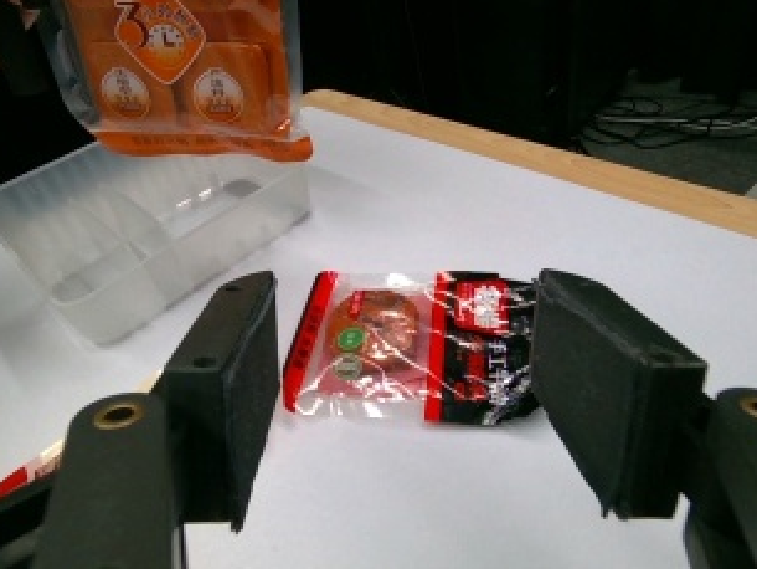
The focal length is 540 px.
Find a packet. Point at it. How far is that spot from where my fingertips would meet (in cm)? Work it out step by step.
Where the fingertips would meet: pixel (401, 302), depth ≈ 11.2 cm
Packet: pixel (172, 43), depth ≈ 35.6 cm
Forward = object depth − fingertip depth = 35.6 − 11.2 = 24.4 cm
Right of the fingertips ≈ -13.3 cm
Down from the fingertips ≈ -15.7 cm
Distance = √(forward² + right² + down²) = √(24.4² + (-13.3)² + (-15.7)²) = 31.9 cm
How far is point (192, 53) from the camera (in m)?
0.358
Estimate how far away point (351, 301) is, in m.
0.352
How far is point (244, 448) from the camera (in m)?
0.077
